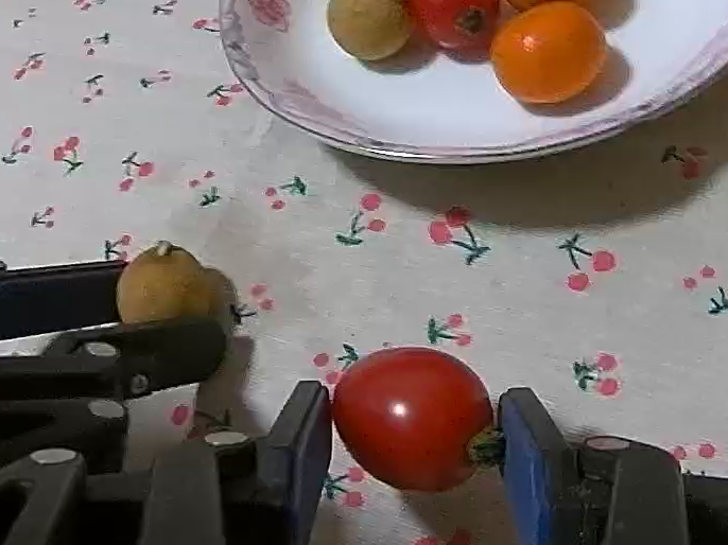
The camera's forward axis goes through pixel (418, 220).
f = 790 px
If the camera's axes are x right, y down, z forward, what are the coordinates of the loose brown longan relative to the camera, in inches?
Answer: (-2.6, 0.8, 8.5)
